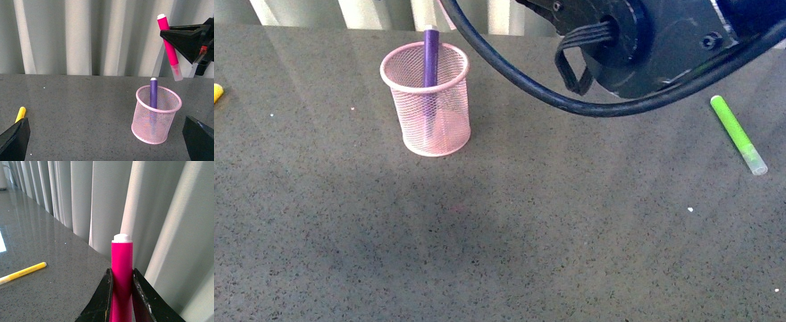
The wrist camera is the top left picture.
The yellow pen seen at column 19, row 113 lies ahead of the gripper tips, along the gripper axis, by 0.287 m.
The left/right gap between the gripper fingers and the pink pen seen at column 169, row 45 measures 0.132 m right.
Relative to the jaws, the side-to-side position of the yellow pen seen at column 19, row 113 is 0.170 m left.
Looking down the gripper's axis, the fingertips are behind the pink pen seen at column 169, row 45 by 0.232 m.
